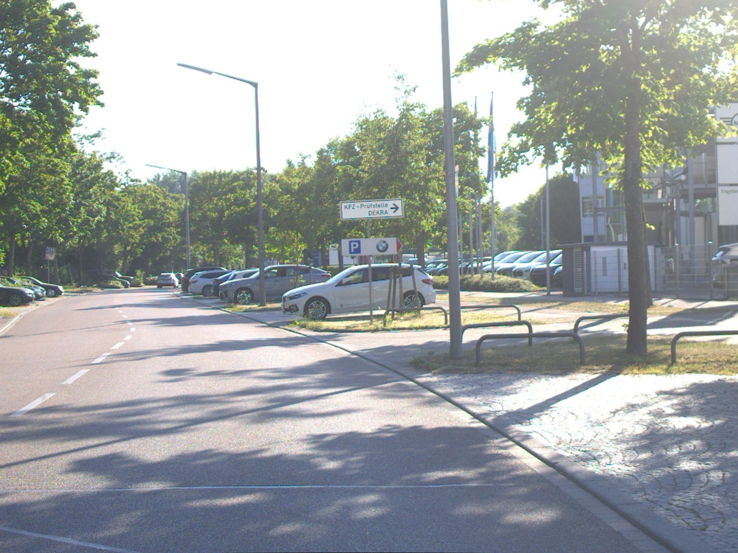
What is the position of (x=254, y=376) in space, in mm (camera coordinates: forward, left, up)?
(21594, 1568, -1364)

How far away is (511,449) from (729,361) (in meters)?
7.91

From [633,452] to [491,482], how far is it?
182 centimetres

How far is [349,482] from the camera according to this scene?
10991 mm

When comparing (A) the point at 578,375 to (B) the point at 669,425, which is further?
(A) the point at 578,375

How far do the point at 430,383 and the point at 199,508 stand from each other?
1065cm

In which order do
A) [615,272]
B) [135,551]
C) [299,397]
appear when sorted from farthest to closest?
[615,272]
[299,397]
[135,551]

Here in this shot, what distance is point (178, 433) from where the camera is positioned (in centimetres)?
1423

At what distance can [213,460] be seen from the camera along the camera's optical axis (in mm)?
12171

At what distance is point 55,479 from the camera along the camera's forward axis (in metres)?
11.3

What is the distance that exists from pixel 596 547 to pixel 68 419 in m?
8.33

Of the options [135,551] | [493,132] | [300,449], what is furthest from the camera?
[493,132]

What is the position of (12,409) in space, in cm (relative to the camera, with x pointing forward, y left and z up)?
(1706, 386, -143)

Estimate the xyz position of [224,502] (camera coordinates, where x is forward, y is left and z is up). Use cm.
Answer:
(1004, 92, -143)

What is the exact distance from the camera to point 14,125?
63.3m

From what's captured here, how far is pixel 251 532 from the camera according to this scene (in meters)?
8.96

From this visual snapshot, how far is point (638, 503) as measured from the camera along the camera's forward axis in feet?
32.3

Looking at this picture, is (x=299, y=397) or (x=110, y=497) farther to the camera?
(x=299, y=397)

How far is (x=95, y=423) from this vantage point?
15.3 meters

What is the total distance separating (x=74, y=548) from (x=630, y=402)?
912 cm

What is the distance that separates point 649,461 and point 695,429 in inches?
78.4

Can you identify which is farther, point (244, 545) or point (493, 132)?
point (493, 132)

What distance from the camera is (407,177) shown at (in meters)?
38.6
